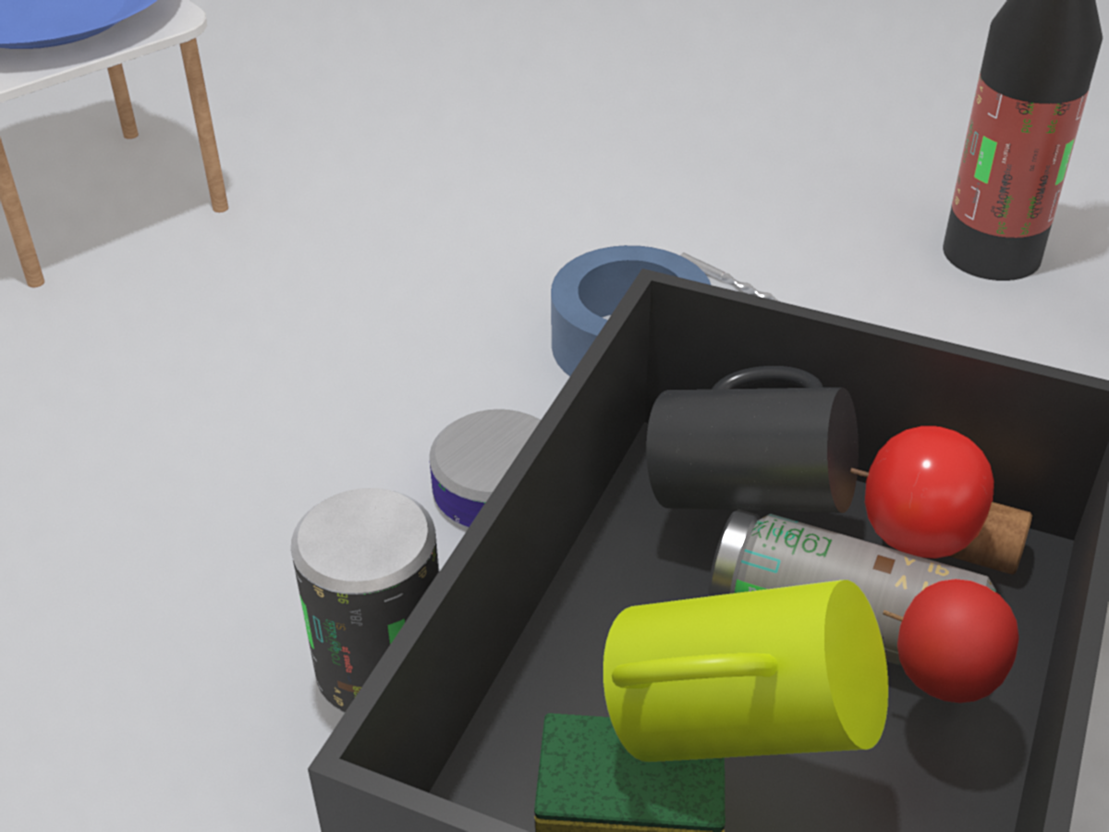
**Question:** does the camera sit more than 2000 millimetres from the mug located at (754, 445)
**Answer:** no

**Question:** How far back from the lens is the sponge located at (620, 784)? In mm, please. No need to be exact. Spell it out.
**Answer:** six hundred sixty-eight millimetres

**Question:** depth from camera for the can located at (359, 581)
In mm, please. No need to be exact. Spell it out.
**Answer:** six hundred seventy-two millimetres

**Question:** Find the distance between point (888, 644) and the camera. In mm, please. No need to be exact. Spell it out.
**Answer:** seven hundred thirty-five millimetres

**Question:** How far is point (257, 137) from where the picture was taken? In mm, please. No need to be exact. Spell it out.
**Answer:** one thousand two hundred twenty millimetres

